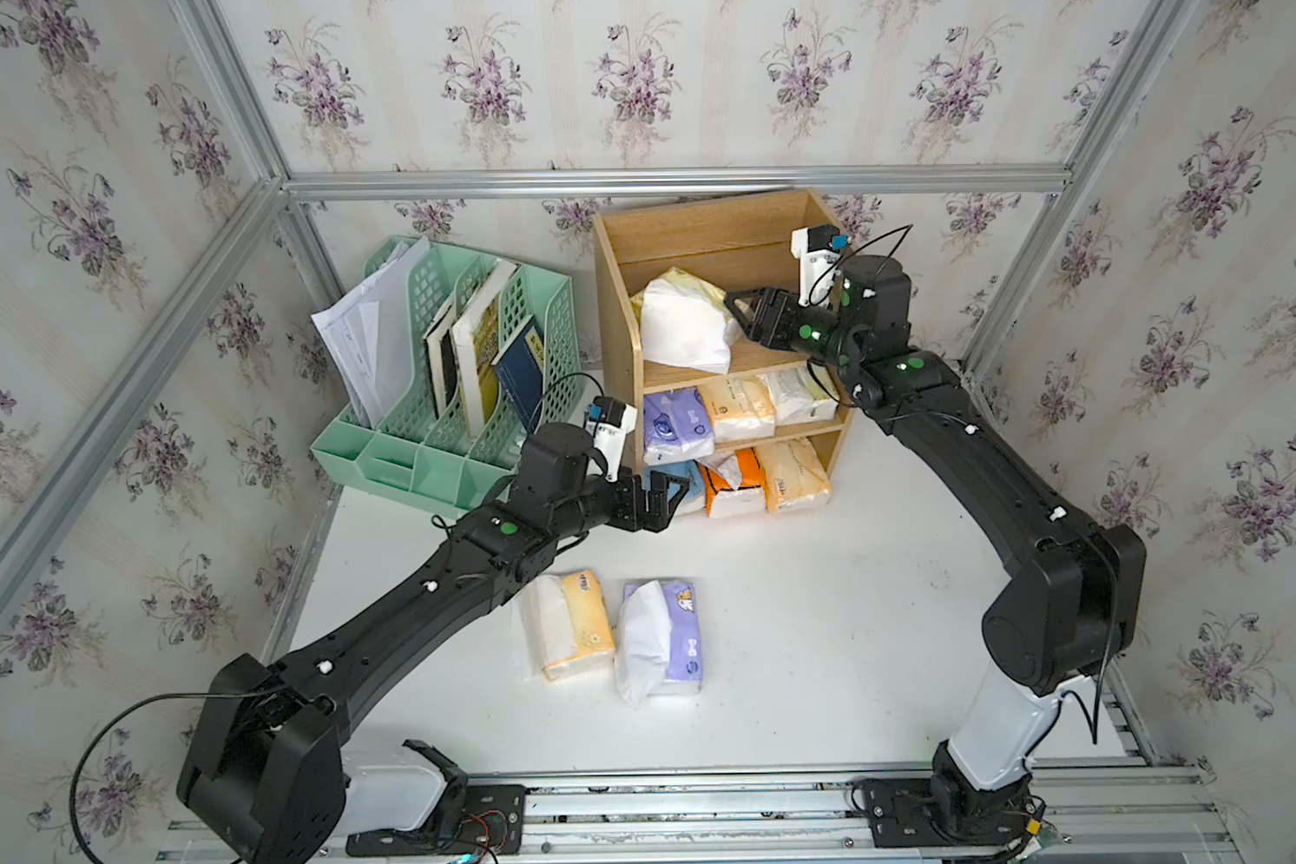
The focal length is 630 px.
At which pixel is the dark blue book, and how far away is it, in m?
(519, 368), 1.022 m
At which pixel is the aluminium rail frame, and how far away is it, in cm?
(740, 859), 72.8 cm
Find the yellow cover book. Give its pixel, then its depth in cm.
(476, 333), 91.4 cm
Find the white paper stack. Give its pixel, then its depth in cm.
(370, 333), 93.1 cm
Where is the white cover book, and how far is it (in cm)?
(441, 340), 97.4 cm
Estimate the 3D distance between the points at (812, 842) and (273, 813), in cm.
60.2
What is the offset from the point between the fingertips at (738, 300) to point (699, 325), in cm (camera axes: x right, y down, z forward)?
-5.2, 3.7, -3.2
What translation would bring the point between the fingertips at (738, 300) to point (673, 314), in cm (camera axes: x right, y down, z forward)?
-8.4, 2.5, -3.6
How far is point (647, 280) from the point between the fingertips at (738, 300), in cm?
11.9
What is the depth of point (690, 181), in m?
0.97
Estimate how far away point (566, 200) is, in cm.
102.4
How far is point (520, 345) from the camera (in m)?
1.04
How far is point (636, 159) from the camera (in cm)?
97.0
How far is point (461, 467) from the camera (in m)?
0.98
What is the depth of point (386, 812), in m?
0.57
